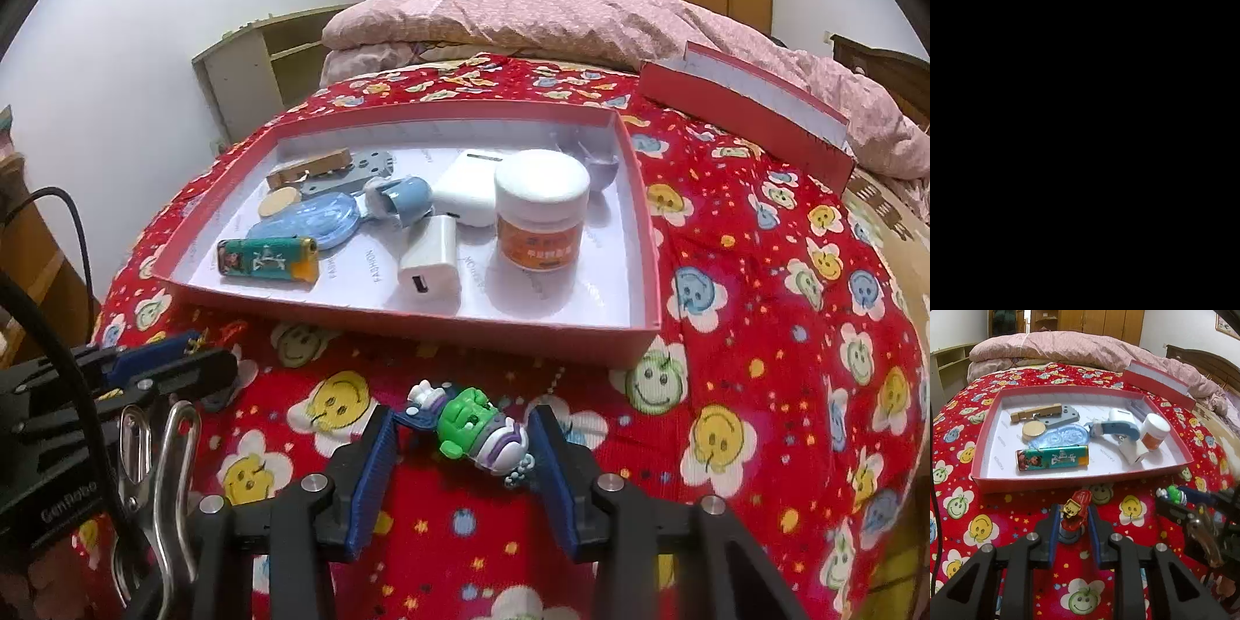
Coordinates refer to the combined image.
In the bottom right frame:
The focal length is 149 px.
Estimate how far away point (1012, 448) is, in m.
0.174
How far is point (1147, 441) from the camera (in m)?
0.193
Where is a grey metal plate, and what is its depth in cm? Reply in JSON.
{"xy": [1063, 416], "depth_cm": 21.1}
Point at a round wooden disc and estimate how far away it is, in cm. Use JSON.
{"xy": [1033, 428], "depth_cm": 18.1}
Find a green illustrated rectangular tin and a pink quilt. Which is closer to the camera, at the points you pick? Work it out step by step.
Green illustrated rectangular tin: pixel (1051, 460), depth ≈ 15.6 cm
Pink quilt: pixel (1066, 350), depth ≈ 55.0 cm
Compare the depths: 15.6 < 55.0
Closer to the camera: green illustrated rectangular tin
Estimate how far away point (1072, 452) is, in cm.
15.9
